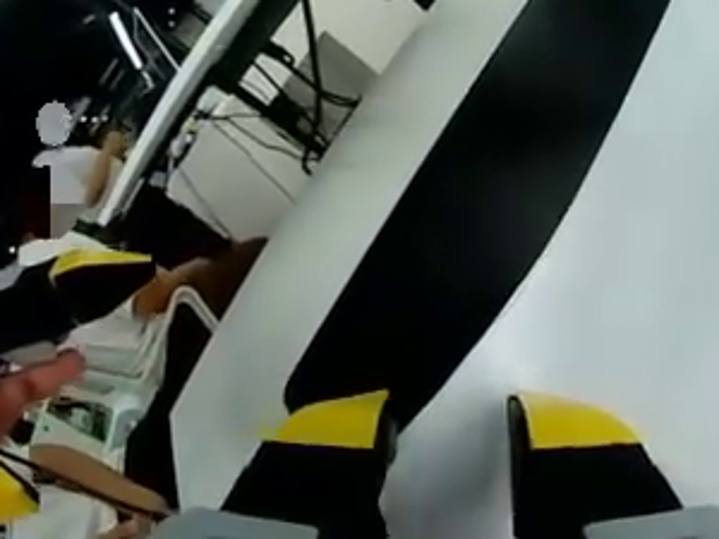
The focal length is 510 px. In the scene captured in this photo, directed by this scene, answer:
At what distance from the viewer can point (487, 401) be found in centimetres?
13.6

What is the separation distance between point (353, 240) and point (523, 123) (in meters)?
0.111

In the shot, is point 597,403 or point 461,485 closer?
point 597,403

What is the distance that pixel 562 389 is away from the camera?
0.117 m

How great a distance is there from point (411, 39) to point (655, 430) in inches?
14.49

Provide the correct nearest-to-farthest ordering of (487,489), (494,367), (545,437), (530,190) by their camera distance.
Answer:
(545,437) → (487,489) → (494,367) → (530,190)

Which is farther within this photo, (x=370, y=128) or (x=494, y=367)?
(x=370, y=128)

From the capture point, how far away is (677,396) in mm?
89

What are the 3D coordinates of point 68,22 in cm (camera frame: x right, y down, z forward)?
(-95.1, -70.2, 126.3)

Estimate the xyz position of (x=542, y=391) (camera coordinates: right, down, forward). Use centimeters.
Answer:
(4.5, 3.3, 12.1)

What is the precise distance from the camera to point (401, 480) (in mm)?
148

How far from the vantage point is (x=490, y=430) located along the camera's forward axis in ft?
0.427

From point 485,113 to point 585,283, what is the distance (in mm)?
120

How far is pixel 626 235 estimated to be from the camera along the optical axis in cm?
12.2

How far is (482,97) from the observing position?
23.0 cm

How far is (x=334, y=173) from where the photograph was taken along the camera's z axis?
1.144 feet

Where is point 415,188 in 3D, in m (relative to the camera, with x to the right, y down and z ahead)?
(0.027, -0.039, 0.239)

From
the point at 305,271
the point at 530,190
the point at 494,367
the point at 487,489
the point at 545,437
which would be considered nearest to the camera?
the point at 545,437

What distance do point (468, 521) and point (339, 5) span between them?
5.862ft

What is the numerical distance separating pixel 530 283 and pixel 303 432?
0.084 m

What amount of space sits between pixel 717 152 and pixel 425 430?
0.117m

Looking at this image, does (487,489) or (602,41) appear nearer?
(487,489)

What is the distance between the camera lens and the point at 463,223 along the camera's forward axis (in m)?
0.191
